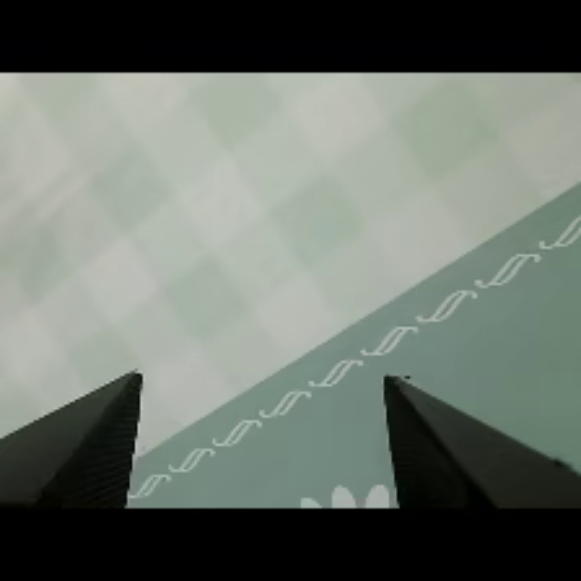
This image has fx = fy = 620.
Query: distance camera the surface at <543, 307>
Tell me briefly.
Result: Approximately 31.6 cm.
Query: How far does the camera sit from the surface at <424, 258>? Tell me briefly.
Result: Maybe 32.6 cm.
Query: Depth of the surface at <193, 128> from the viewer? Answer in a sentence.
Result: It's about 34.6 cm away.
Query: So how far away from us is the surface at <296, 372> in this picture? Tell me briefly.
Result: Close to 35.2 cm.
Query: does the surface at <501, 271> exceed 55 cm in distance from the camera
Answer yes or no.
Result: no
